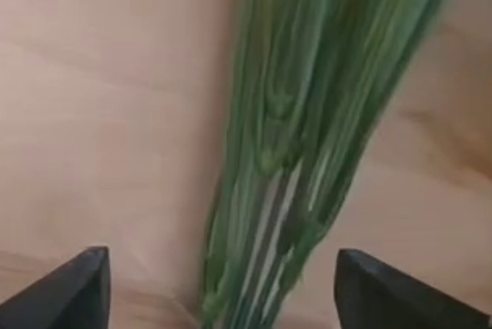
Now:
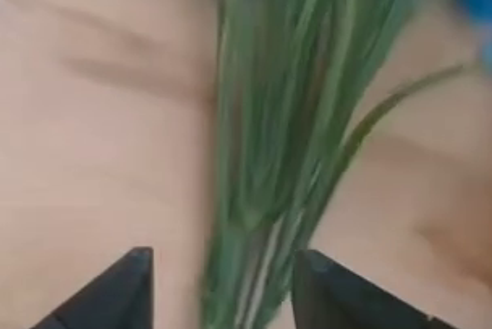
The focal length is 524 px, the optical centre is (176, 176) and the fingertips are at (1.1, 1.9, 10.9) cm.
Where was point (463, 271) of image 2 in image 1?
[465, 162]
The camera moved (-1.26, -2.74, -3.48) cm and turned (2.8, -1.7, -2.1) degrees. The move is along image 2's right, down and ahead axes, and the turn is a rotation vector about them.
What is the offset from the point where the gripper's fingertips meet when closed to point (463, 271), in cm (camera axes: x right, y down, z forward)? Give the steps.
In image 1: (465, 162)
Lens distortion: small
Corrected for the turn = (465, 162) rotated by (-2.8, 1.7, 2.1) degrees = (486, 199)
Shift in y = 199 − 271 = -72 px
Pixels from centre = 199 − 176 = 23 px
Depth = (focal length × move down − pixels from centre × move ahead) / shift = (524 × (-2.74) − 23 × (-3.48)) / (-72) = (-1435.76 − (-80.04)) / (-72) = -1355.72 / (-72) = 18.8 cm
Right of the camera ≈ 10.4 cm
Down from the camera ≈ 3.5 cm
Offset = (right, down, depth) − fingertips = (10.4, 3.5, 18.8) − (1.1, 1.9, 10.9) = (9.3, 1.6, 7.9) cm
Between the fingers? no
